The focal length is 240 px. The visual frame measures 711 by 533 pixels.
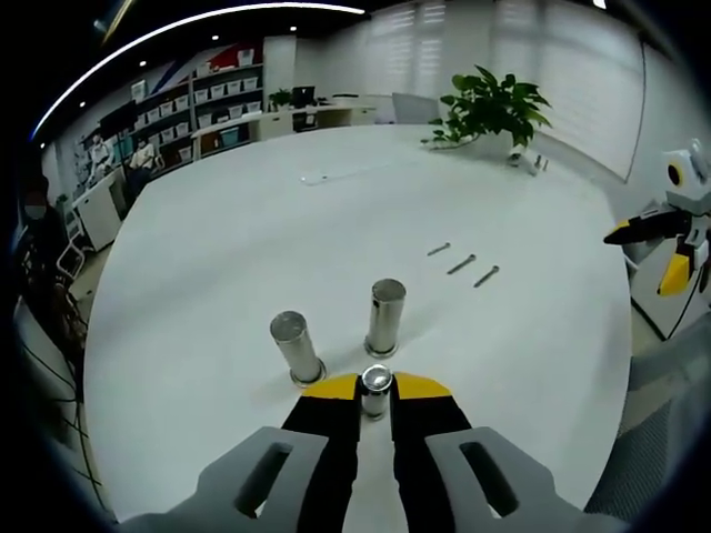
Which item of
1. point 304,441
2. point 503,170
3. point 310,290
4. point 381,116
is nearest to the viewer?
point 304,441

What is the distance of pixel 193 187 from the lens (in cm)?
42.7

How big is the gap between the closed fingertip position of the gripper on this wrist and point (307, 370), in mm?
51

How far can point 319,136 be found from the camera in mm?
783

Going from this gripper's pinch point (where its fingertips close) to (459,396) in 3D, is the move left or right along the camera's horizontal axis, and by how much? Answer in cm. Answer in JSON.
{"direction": "right", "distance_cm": 6.1}

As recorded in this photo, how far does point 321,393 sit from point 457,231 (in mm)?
285

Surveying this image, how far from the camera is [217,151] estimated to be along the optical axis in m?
3.564

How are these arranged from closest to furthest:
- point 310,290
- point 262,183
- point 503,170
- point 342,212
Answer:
point 310,290 → point 342,212 → point 262,183 → point 503,170

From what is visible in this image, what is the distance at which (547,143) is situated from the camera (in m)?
1.557

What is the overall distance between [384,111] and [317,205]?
3656 millimetres

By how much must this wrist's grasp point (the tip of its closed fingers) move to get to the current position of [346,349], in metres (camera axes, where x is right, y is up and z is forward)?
(-0.023, -0.001, 0.060)

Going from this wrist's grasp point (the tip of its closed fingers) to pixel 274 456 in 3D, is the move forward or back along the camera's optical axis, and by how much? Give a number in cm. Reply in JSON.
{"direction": "back", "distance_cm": 6.7}

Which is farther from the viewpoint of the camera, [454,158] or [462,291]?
[454,158]

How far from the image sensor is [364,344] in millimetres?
178

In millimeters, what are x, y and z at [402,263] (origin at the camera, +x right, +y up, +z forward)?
(34, 9, 253)

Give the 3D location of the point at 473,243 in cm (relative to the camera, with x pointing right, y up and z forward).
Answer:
(13.6, 3.8, 29.1)

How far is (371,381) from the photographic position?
103 mm

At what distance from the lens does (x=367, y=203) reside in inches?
13.90

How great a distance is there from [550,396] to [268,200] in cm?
45.4

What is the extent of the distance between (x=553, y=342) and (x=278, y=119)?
117.88 inches

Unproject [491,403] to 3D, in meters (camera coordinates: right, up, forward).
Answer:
(0.091, -0.100, 0.142)

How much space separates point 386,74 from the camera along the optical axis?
105.83 inches

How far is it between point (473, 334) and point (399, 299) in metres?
0.101

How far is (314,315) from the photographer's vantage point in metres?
0.197

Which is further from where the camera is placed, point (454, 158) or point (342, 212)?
point (454, 158)

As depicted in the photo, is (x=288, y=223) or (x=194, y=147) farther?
(x=194, y=147)

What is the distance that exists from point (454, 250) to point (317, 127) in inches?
157.71
